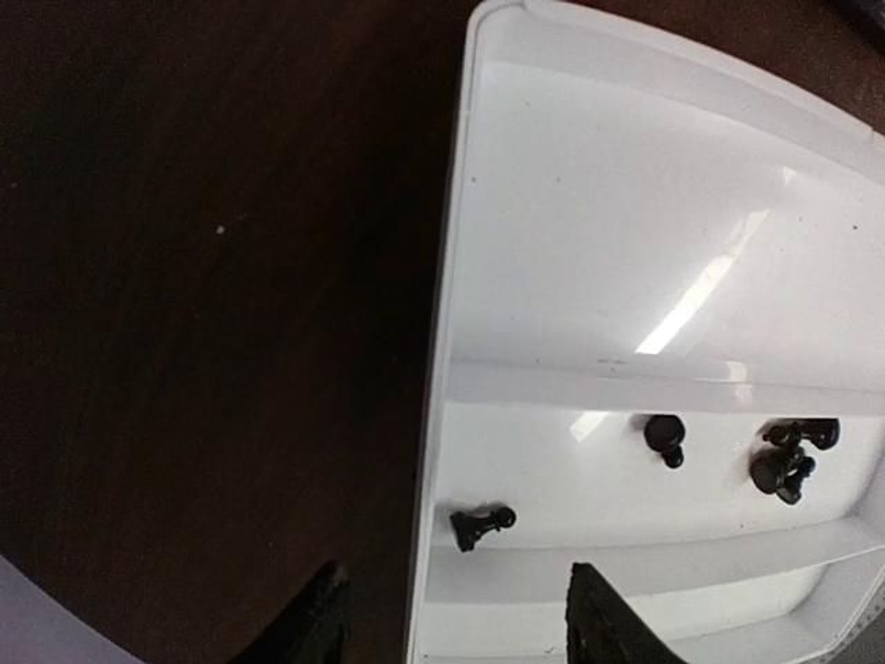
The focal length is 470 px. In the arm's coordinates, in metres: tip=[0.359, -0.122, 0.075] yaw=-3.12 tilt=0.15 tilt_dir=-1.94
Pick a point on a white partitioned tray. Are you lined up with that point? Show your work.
White partitioned tray: pixel (665, 238)
Spot straight below the gripper: (449, 441)
Gap right in the picture ~ 0.074 m
Gap up in the picture ~ 0.070 m
Picture right, in the arm's axes = (cos(yaw), sin(yaw)) = (cos(-3.12), sin(-3.12)) = (-1.000, -0.022)
Picture up, in the arm's axes = (-sin(yaw), cos(yaw)) = (0.022, -1.000)
Move = gap right * picture right + gap up * picture up = 0.074 * (-1.000, -0.022) + 0.070 * (0.022, -1.000) = (-0.072, -0.072) m
Goal = tip + move = (0.359, -0.122) + (-0.072, -0.072) = (0.287, -0.194) m
Distance to move = sqrt((-0.072)**2 + (-0.072)**2) = 0.102 m
Lined up (within 0.02 m)? 0.102 >= 0.02, so no
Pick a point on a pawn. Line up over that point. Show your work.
Pawn: pixel (468, 526)
Spot straight below the gripper: (449, 441)
Gap right in the picture ~ 0.006 m
Gap up in the picture ~ -0.034 m
Picture right, in the arm's axes = (cos(yaw), sin(yaw)) = (cos(-3.12), sin(-3.12)) = (-1.000, -0.022)
Picture up, in the arm's axes = (-sin(yaw), cos(yaw)) = (0.022, -1.000)
Move = gap right * picture right + gap up * picture up = 0.006 * (-1.000, -0.022) + (-0.034) * (0.022, -1.000) = (-0.007, 0.034) m
Goal = tip + move = (0.359, -0.122) + (-0.007, 0.034) = (0.352, -0.088) m
Distance to move = sqrt((-0.007)**2 + 0.034**2) = 0.035 m
Lined up already (within 0.02 m)? 0.035 >= 0.02, so no
